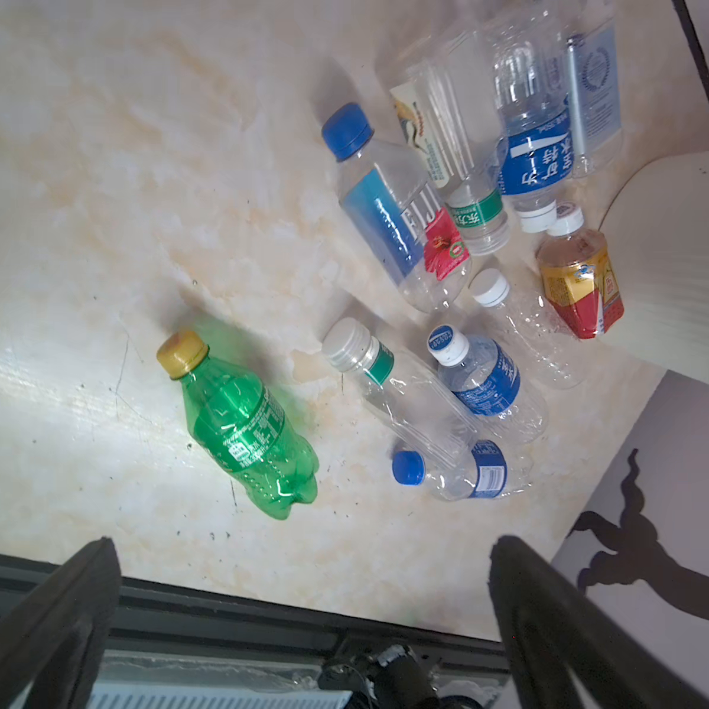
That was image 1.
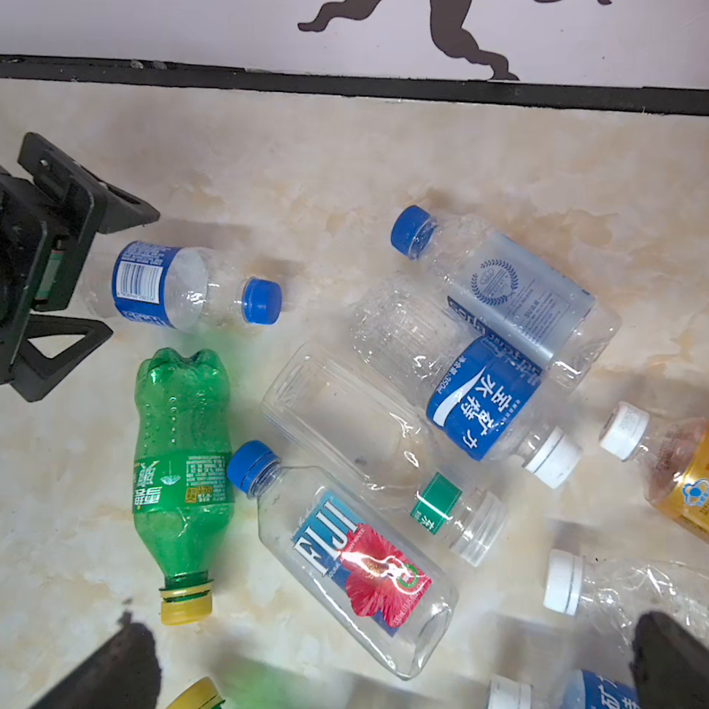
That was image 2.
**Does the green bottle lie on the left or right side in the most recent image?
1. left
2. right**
1. left

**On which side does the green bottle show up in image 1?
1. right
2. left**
2. left

